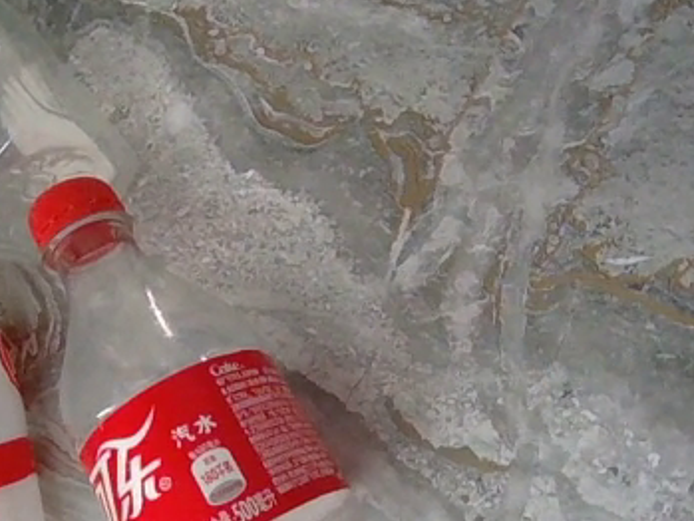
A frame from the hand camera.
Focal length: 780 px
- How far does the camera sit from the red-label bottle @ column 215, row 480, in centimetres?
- 18.5 centimetres
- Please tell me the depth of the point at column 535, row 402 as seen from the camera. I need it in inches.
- 8.3 inches
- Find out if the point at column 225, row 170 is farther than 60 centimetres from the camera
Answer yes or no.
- No
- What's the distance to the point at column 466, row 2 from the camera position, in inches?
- 9.2 inches
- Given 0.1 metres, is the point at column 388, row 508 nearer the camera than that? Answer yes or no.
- No
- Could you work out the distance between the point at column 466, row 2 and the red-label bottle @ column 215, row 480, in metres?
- 0.153 metres
